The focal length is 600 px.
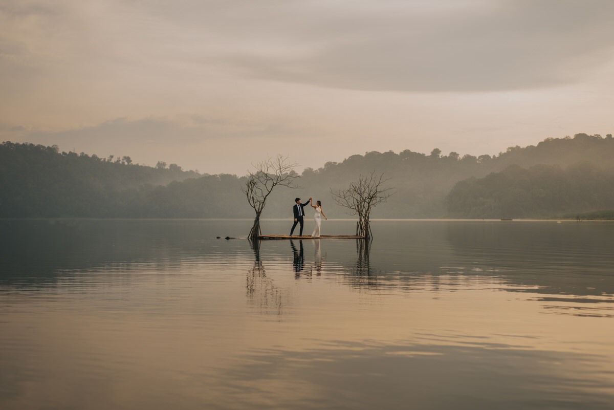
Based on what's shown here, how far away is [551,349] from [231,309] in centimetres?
626

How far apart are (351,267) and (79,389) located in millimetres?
15611

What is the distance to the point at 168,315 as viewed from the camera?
1173 cm

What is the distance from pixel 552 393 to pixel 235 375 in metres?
3.78

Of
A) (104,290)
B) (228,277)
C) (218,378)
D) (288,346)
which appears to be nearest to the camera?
(218,378)

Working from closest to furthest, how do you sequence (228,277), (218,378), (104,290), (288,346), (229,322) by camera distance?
1. (218,378)
2. (288,346)
3. (229,322)
4. (104,290)
5. (228,277)

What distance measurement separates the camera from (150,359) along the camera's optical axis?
8.27m

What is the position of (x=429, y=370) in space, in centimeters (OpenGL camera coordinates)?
(159, -214, -779)

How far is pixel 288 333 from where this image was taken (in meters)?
9.96

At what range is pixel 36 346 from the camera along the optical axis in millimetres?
9016

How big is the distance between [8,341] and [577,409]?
807cm

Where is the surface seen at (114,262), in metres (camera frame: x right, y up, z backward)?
(-7.85, -2.34, -24.55)

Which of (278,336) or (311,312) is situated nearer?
(278,336)

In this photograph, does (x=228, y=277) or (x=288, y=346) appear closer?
(x=288, y=346)

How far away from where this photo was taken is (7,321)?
10.9m

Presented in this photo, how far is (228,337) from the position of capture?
31.7ft

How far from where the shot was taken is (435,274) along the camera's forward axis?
1988cm

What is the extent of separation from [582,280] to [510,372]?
473 inches

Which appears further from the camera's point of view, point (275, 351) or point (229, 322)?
point (229, 322)

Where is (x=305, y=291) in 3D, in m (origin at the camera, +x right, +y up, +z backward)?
(-0.05, -2.20, -15.30)

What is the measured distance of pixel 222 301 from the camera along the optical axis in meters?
13.6

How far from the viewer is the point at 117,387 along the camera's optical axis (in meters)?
7.07

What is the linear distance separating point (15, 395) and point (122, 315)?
487 centimetres
